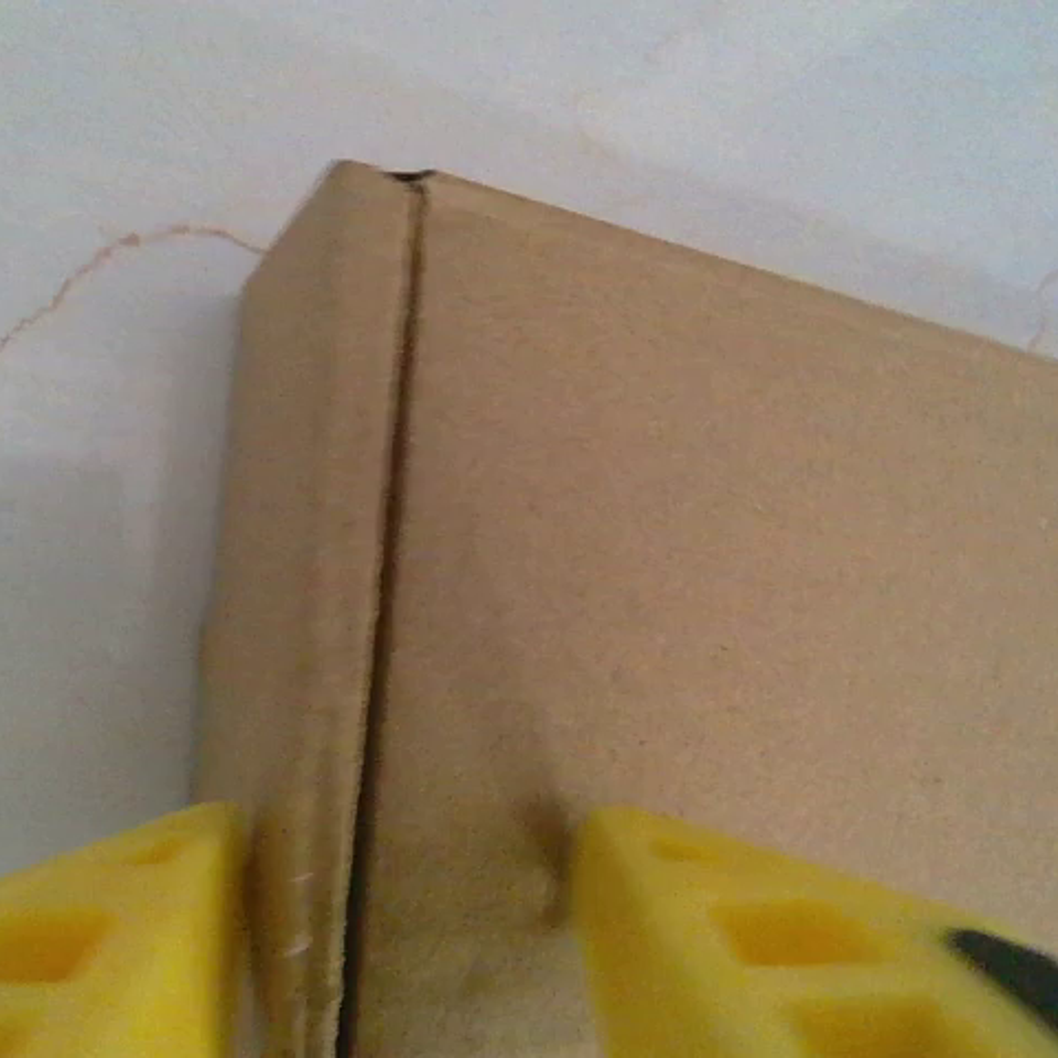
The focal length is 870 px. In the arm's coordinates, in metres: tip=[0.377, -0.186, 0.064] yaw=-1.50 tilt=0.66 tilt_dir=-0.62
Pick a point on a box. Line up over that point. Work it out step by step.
Box: pixel (609, 516)
Where the gripper would land: (417, 850)
Gap right in the image ≈ 0.024 m
Gap up in the image ≈ 0.036 m
Image right, in the arm's axes = (cos(yaw), sin(yaw)) = (cos(-1.50), sin(-1.50)) = (0.071, -0.997)
Image up, in the arm's axes = (-sin(yaw), cos(yaw)) = (0.997, 0.071)
Move = gap right × image right + gap up × image up = 0.024 × (0.071, -0.997) + 0.036 × (0.997, 0.071) = (0.038, -0.021) m
Target = tip + move = (0.377, -0.186) + (0.038, -0.021) = (0.415, -0.207) m
Distance to move = √(0.038² + (-0.021)²) = 0.043 m
Lined up already (within 0.02 m)? 0.043 ≥ 0.02, so no
